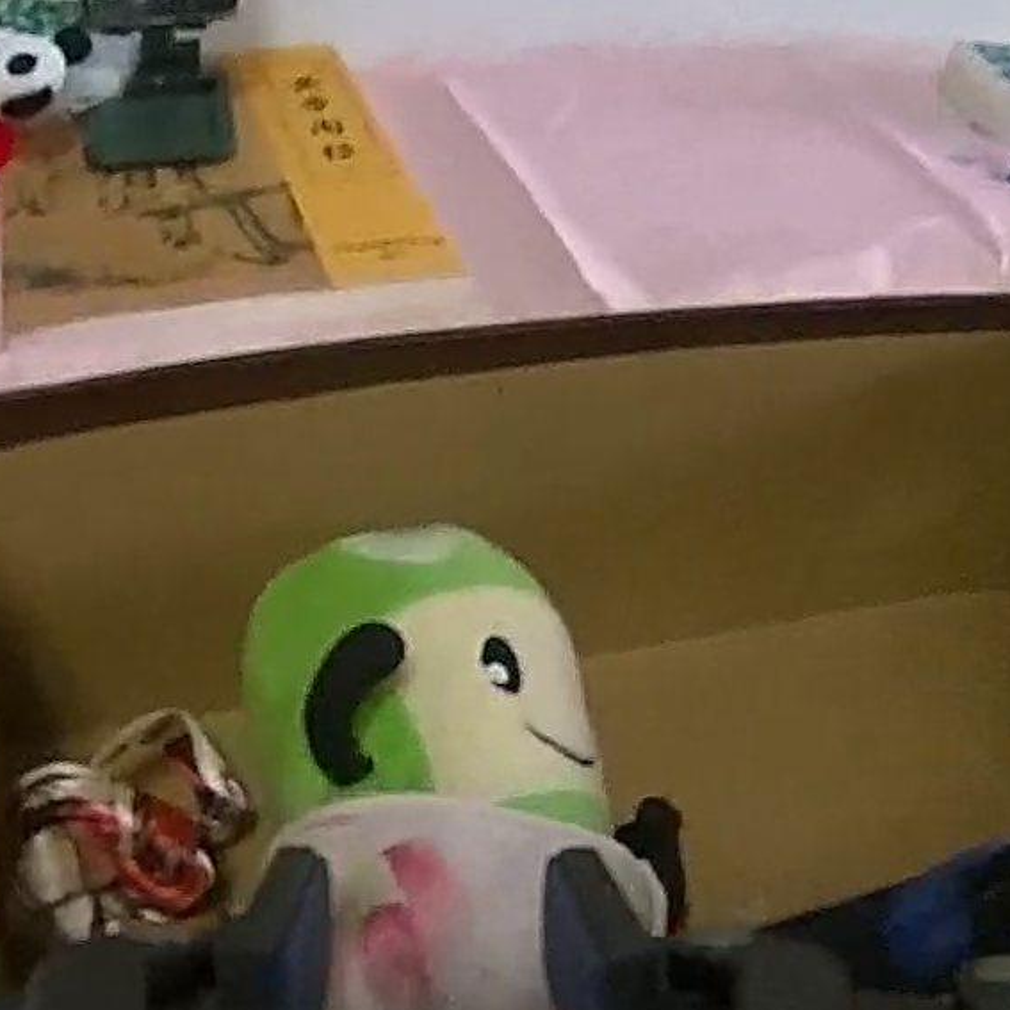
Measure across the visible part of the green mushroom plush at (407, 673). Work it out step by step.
True size ≈ 7.2 cm
Edges: (242, 666), (580, 682)
Size in pixels = sqrt((580 - 242)^2 + (682 - 666)^2) = 338 px
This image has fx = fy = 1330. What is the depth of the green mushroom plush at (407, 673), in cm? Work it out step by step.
Distance = focal length * true size / size in pixels = 1330 * 7.2 / 338 = 28.3 cm
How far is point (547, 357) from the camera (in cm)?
30.9
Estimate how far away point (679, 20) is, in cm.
72.2
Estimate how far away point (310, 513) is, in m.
0.316
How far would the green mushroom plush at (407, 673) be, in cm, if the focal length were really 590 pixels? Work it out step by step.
Distance = focal length * true size / size in pixels = 590 * 7.2 / 338 = 12.6 cm
